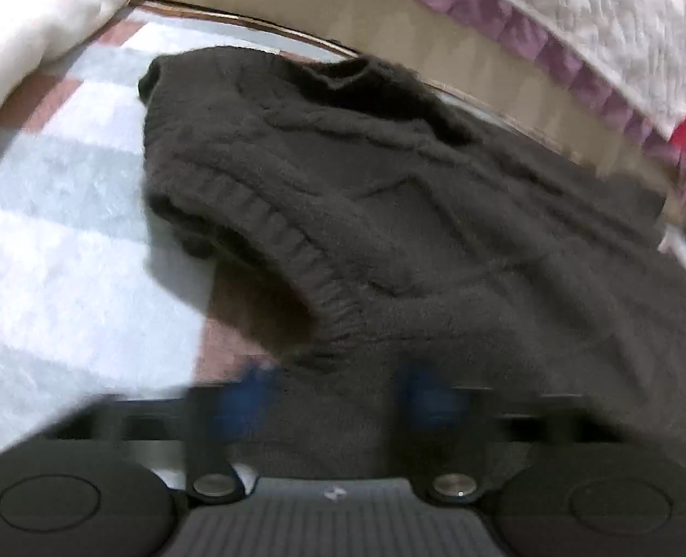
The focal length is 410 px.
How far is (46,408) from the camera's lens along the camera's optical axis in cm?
12.1

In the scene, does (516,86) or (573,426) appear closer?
(573,426)

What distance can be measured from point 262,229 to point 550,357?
0.581 feet

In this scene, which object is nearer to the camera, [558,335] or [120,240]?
[120,240]

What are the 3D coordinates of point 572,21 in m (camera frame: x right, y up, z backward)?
(0.268, 0.295, -0.345)

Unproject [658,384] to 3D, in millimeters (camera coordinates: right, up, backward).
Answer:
(272, -92, -263)

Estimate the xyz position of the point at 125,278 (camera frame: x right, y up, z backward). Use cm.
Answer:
(-9.9, 0.0, -16.7)

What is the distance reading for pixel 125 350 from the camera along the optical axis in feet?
0.491

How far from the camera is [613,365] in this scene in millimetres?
243

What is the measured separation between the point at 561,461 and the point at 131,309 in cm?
16.6

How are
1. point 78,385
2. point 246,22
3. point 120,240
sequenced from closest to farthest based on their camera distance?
point 78,385
point 120,240
point 246,22

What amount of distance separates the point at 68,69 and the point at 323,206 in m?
0.252

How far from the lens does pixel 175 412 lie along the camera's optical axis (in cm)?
8.1

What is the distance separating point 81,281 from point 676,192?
794 mm

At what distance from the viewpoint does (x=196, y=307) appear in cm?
17.4

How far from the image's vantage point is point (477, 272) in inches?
9.08

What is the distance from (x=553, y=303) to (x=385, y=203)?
0.127 meters

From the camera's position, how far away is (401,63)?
1.390 feet

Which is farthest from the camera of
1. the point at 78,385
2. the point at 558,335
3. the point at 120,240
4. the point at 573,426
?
the point at 558,335

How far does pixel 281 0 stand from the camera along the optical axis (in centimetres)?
36.1

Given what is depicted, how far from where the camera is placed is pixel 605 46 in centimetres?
35.9

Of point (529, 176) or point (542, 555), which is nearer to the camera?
point (542, 555)

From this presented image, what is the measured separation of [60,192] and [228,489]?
19.1cm
